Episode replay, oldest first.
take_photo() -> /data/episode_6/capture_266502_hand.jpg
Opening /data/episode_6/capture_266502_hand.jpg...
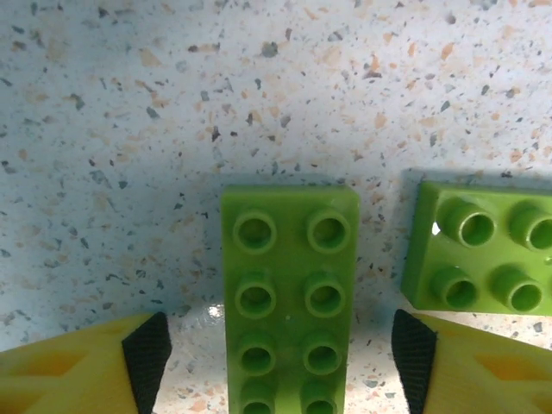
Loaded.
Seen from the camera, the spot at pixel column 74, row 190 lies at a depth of 83 mm.
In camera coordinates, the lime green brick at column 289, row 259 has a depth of 78 mm.
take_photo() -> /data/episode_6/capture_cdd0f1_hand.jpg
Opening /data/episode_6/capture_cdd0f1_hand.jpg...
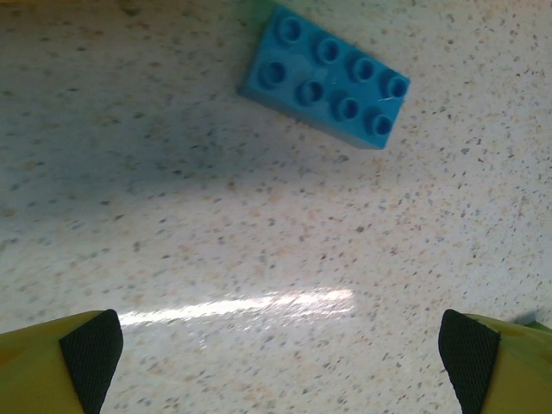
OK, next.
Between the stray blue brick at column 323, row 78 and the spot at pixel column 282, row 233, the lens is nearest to the stray blue brick at column 323, row 78.
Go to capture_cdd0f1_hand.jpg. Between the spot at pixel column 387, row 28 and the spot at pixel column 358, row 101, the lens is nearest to the spot at pixel column 358, row 101.
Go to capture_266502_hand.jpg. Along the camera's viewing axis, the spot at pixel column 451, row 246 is 80 mm out.
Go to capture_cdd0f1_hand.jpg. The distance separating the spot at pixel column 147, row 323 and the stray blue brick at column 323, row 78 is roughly 128 mm.
